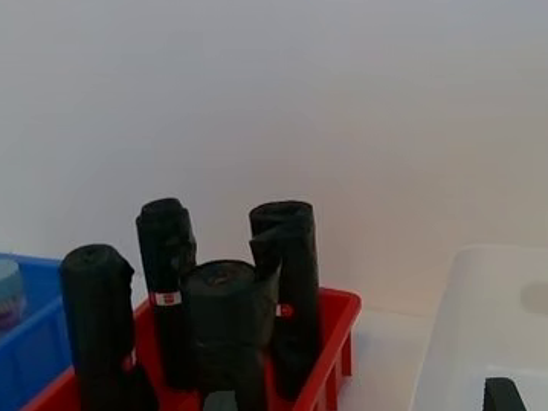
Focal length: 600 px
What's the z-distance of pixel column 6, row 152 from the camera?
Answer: 0.728 m
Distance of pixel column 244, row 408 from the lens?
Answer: 0.367 m
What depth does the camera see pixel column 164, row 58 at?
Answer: 0.606 m
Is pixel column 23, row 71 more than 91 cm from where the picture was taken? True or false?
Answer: false
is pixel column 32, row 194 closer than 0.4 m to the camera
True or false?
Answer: false
